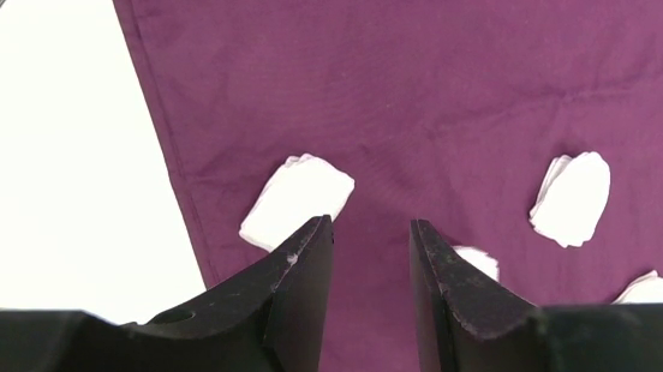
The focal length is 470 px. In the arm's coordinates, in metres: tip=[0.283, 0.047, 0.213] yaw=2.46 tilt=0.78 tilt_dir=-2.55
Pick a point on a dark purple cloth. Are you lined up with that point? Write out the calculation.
Dark purple cloth: pixel (438, 36)
Where the gripper would land if lowered vertically: (305, 160)
Offset right in the picture ≈ 0.102 m
Offset up in the picture ≈ 0.088 m
Picture right, in the arm's axes = (cos(yaw), sin(yaw)) = (cos(2.46), sin(2.46)) = (-0.777, 0.630)
Picture up, in the arm's axes = (-sin(yaw), cos(yaw)) = (-0.630, -0.777)
Move = offset right × picture right + offset up × picture up = 0.102 × (-0.777, 0.630) + 0.088 × (-0.630, -0.777) = (-0.135, -0.004) m
Target = tip + move = (0.283, 0.047) + (-0.135, -0.004) = (0.148, 0.043) m
Distance to move = √((-0.135)² + (-0.004)²) = 0.135 m
Lined up (within 0.02 m)? 0.135 ≥ 0.02, so no
